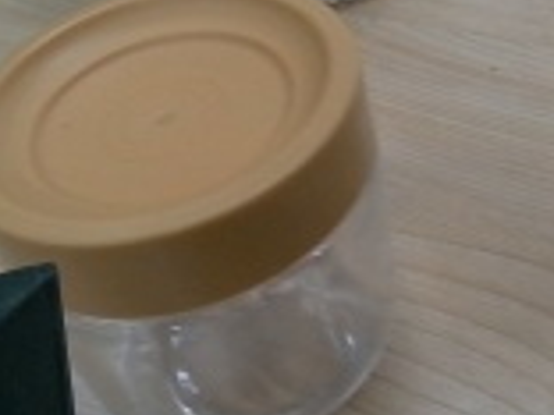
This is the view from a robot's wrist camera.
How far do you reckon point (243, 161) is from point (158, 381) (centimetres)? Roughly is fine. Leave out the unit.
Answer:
5
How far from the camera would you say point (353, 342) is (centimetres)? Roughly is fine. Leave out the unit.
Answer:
17
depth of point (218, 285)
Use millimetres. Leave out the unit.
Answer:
130
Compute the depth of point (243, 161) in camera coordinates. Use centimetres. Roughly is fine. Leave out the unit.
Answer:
14
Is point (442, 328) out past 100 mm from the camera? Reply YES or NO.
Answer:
YES
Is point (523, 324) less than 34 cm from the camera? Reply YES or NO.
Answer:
YES
